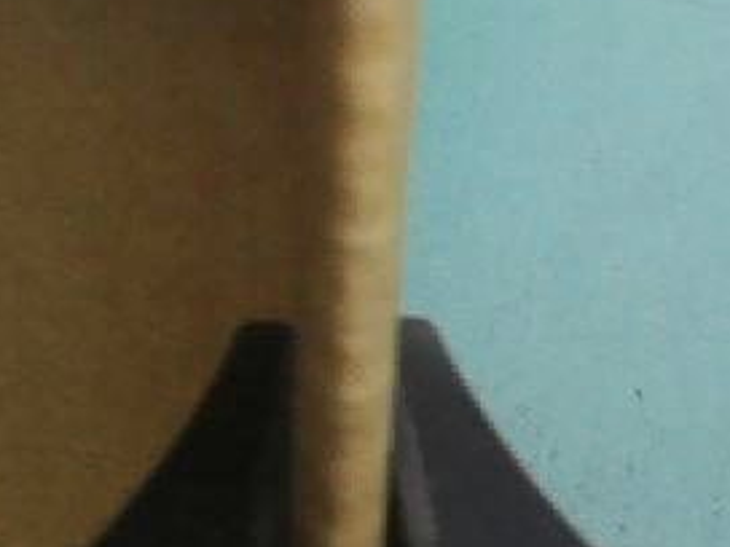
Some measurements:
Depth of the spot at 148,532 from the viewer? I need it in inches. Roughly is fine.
3 inches

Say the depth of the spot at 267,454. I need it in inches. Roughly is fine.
4 inches

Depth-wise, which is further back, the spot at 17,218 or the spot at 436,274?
the spot at 436,274

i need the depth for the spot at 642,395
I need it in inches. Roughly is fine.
17 inches

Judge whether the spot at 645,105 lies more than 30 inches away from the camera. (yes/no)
no

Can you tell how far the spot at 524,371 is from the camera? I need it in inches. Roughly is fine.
18 inches

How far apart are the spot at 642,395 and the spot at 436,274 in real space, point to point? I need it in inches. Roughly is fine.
3 inches

